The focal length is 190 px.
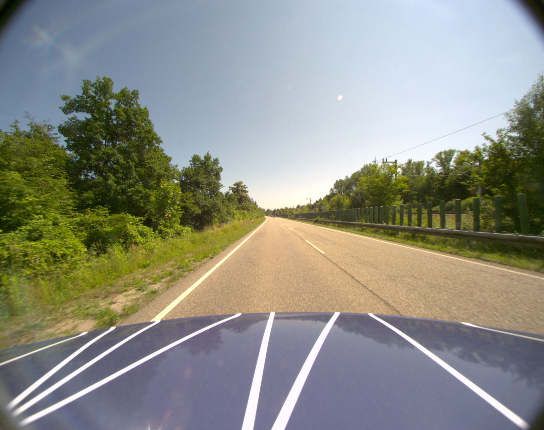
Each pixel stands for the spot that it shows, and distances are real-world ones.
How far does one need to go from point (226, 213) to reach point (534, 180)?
2629cm

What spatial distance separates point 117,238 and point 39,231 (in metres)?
2.28

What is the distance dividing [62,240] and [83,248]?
58.2 inches

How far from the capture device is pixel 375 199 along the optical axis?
1970 cm

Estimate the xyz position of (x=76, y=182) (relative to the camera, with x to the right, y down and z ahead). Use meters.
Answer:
(-19.32, -3.42, 18.82)

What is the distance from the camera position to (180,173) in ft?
113

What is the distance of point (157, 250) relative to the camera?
8.03m

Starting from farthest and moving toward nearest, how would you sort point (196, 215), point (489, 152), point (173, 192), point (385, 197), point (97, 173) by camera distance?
point (196, 215), point (97, 173), point (385, 197), point (173, 192), point (489, 152)

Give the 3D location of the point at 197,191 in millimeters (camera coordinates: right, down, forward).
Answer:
(-14110, -4695, 35468)

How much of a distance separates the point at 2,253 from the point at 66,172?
19518 millimetres

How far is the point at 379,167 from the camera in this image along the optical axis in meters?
19.4

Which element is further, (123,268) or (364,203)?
(364,203)

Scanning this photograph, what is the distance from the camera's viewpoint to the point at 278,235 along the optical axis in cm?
1617

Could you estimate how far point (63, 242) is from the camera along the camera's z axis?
5.51m

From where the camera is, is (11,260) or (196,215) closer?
(11,260)

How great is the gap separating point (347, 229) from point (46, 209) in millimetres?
17381

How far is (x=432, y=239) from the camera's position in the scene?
8802 millimetres

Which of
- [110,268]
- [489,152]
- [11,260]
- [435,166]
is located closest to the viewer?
[11,260]

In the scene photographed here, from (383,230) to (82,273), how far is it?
13863mm

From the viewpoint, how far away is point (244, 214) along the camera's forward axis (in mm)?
39497

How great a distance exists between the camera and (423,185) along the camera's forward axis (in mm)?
53615

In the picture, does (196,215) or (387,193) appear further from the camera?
(196,215)

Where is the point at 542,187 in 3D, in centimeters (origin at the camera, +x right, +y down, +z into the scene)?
(1032, -112, 732)
